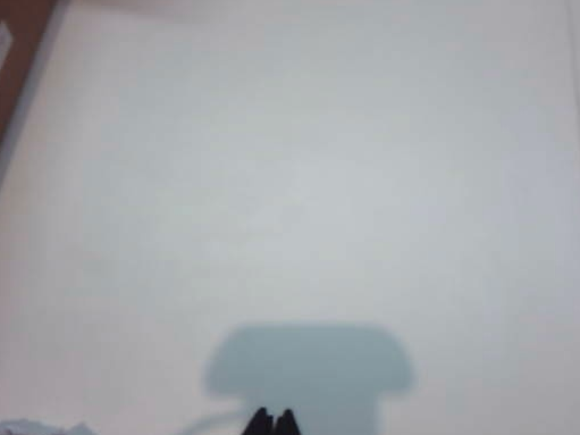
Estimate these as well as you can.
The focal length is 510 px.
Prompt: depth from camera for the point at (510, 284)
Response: 24.9cm.

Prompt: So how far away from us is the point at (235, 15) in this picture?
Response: 30.4cm.

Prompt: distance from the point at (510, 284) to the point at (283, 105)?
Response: 15.0cm.

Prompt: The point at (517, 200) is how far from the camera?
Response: 27.0cm.

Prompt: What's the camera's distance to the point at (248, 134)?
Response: 27.3cm.

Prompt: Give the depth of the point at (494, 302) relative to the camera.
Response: 24.5cm.

